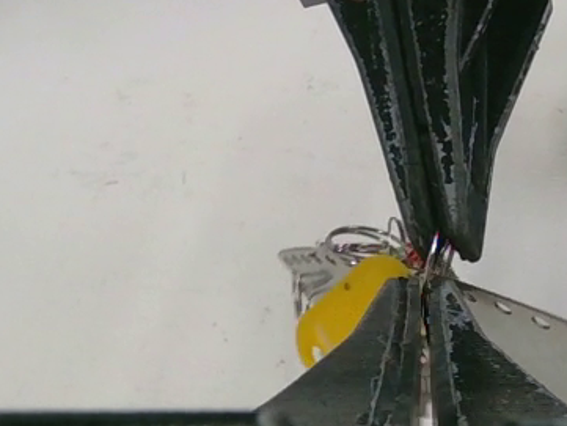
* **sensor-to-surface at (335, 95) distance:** 56 cm
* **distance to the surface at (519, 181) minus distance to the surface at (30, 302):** -9 cm
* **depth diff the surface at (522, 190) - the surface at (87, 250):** -10 cm
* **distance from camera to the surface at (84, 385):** 49 cm
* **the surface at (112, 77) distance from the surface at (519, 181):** 39 cm
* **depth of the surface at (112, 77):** 66 cm
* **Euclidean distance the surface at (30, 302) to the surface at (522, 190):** 37 cm
